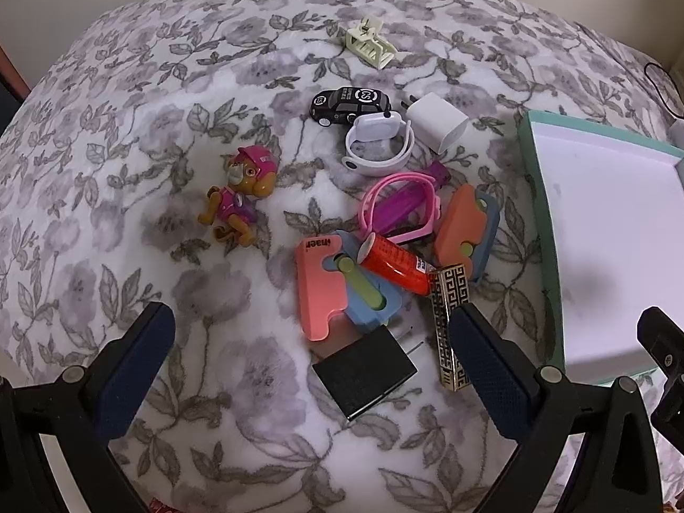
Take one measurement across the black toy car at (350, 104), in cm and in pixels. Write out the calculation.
Real size ~ 7.1 cm
Edges: (310, 109), (389, 100)
Size in the image = sqrt((389 - 310)**2 + (109 - 100)**2) = 80 px
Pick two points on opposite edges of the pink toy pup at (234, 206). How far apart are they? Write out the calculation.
Real size ~ 8.0 cm
Edges: (221, 241), (257, 145)
Size in the image = sqrt((257 - 221)**2 + (241 - 145)**2) = 103 px
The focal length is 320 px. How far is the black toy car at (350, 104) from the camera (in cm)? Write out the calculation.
Depth = focal length * real size / size in the image = 320 * 7.1 / 80 = 28.4 cm
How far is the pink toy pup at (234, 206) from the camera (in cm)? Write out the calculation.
Depth = focal length * real size / size in the image = 320 * 8.0 / 103 = 24.9 cm
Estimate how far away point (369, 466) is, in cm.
16.2
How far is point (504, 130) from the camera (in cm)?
26.2
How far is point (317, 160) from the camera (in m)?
0.28
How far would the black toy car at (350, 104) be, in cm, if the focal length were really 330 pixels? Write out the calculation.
Depth = focal length * real size / size in the image = 330 * 7.1 / 80 = 29.3 cm
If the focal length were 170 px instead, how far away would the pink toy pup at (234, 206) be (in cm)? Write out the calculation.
Depth = focal length * real size / size in the image = 170 * 8.0 / 103 = 13.2 cm
